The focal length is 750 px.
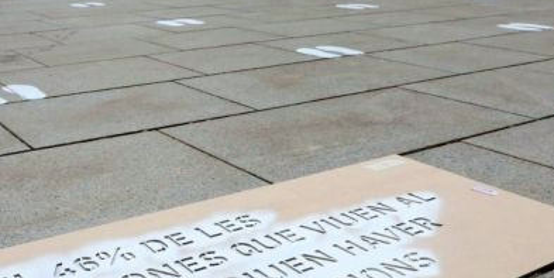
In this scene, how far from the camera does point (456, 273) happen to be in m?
2.13

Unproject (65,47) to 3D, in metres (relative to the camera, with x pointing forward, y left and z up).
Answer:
(5.81, 1.67, 0.72)

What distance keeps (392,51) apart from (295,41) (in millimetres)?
847

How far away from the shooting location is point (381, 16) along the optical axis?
24.8ft

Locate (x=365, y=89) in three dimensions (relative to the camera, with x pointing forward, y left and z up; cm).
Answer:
(435, -51, 29)

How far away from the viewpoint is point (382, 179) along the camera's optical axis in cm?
286

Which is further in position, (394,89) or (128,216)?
(394,89)

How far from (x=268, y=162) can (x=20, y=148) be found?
43.1 inches

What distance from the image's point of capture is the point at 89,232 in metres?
2.37

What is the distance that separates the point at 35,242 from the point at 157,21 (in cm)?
516

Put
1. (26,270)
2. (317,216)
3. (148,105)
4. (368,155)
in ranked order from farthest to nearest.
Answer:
(148,105), (368,155), (317,216), (26,270)

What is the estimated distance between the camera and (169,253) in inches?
87.5

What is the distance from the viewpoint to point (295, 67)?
498 cm

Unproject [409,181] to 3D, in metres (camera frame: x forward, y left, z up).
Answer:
(2.85, -0.50, -0.16)

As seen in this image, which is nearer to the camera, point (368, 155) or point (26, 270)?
point (26, 270)

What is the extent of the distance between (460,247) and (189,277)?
82 centimetres

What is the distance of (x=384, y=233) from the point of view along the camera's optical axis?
2.38 m

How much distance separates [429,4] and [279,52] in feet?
11.9

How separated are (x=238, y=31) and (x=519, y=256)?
15.3ft

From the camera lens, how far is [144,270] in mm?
2117

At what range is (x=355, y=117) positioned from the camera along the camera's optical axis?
3754 mm

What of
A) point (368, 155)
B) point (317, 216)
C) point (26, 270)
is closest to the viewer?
point (26, 270)

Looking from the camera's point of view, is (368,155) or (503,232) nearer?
(503,232)
